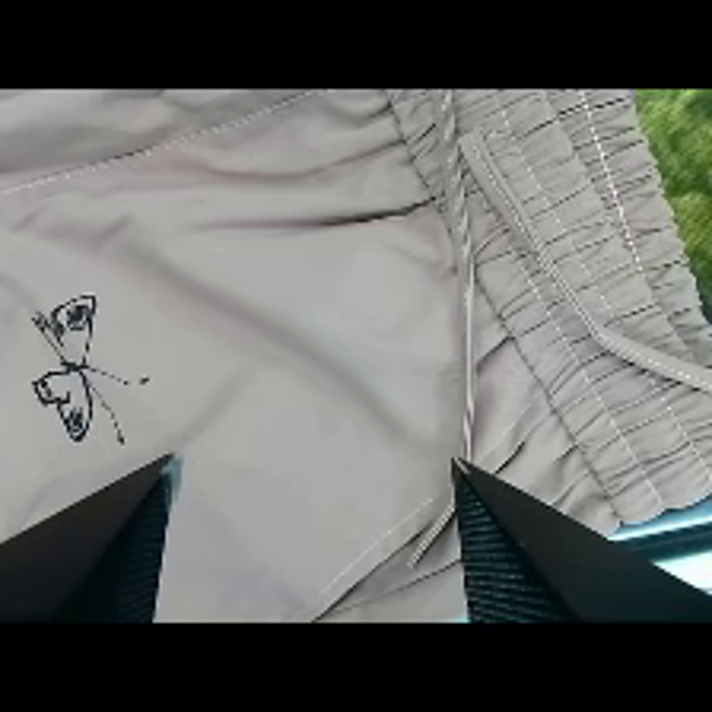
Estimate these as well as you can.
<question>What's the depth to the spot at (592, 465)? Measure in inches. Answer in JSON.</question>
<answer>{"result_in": 11.7}</answer>
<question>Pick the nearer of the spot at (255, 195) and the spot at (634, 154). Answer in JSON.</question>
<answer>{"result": "spot at (634, 154)"}</answer>
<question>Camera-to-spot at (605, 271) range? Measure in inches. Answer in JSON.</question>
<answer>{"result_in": 11.2}</answer>
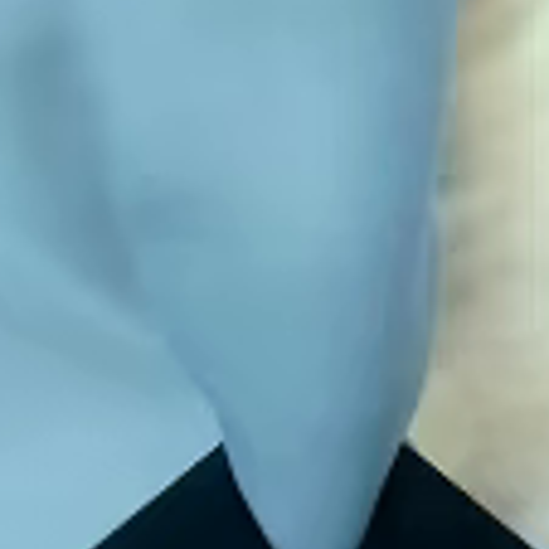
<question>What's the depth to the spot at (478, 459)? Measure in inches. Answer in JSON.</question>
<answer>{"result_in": 8.2}</answer>
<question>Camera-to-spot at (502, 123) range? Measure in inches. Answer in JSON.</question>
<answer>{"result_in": 7.7}</answer>
